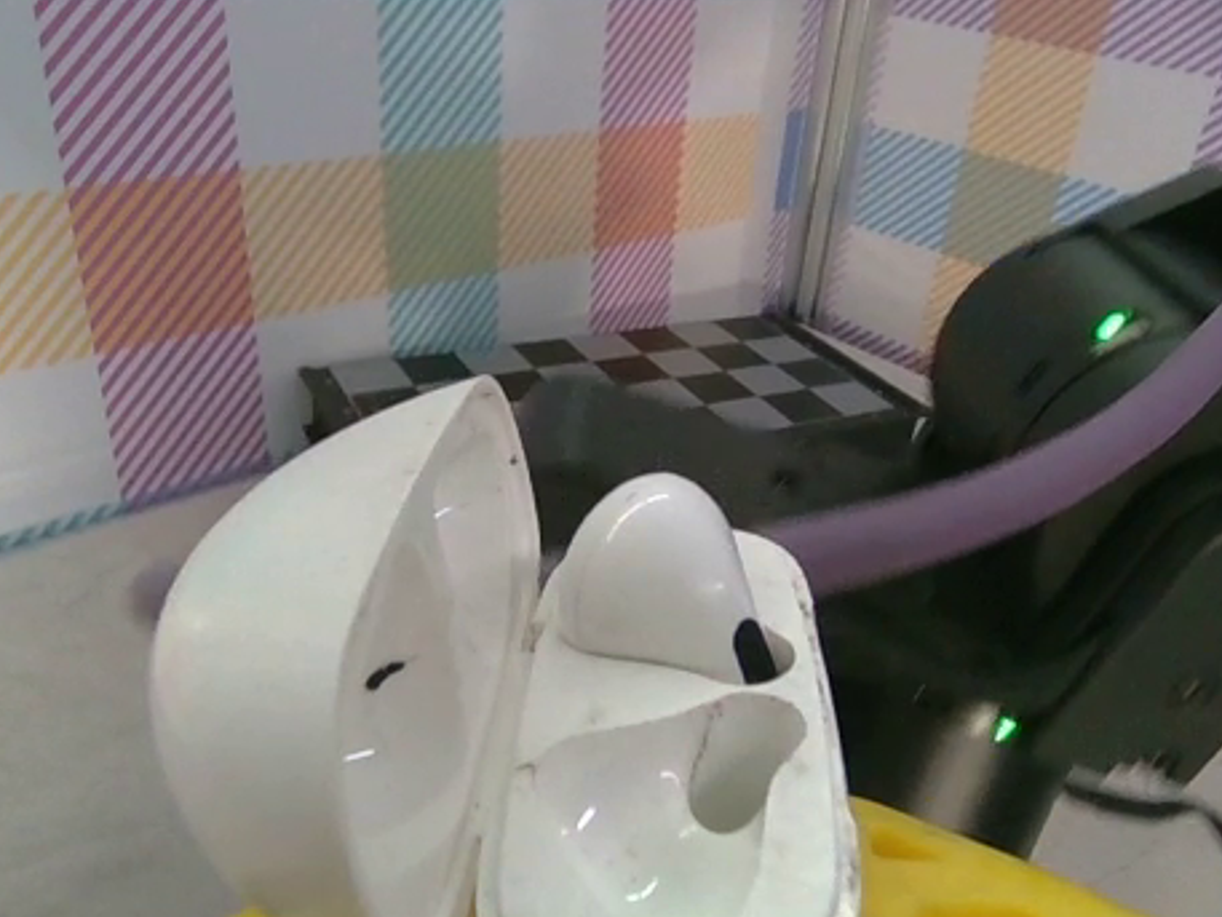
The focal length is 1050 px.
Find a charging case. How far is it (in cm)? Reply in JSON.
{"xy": [592, 760], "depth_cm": 6.2}
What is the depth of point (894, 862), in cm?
7.3
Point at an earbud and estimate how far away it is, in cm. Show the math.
Location: (651, 578)
Edges: (657, 665), (694, 487)
Apparent size = √((694 − 657)² + (665 − 487)²) = 182 px
True size ≈ 1.3 cm
Depth = focal length × true size ÷ apparent size = 1050 × 1.3 ÷ 182 = 7.5 cm
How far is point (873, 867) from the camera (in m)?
0.07
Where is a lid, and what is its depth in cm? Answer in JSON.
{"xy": [335, 675], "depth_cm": 4.8}
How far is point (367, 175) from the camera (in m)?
0.62
